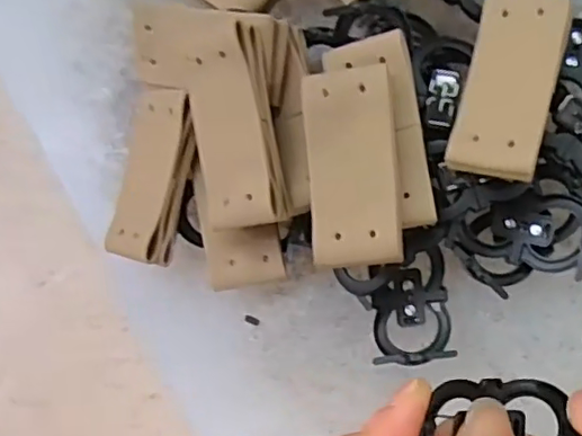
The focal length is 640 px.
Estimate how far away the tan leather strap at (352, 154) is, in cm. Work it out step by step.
Edges: (347, 68), (360, 266)
Actual size ≈ 6.2 cm
Size in the image = √((360 - 347)² + (266 - 68)²) = 198 px
Depth = focal length · actual size / size in the image = 640 · 6.2 / 198 = 20.0 cm
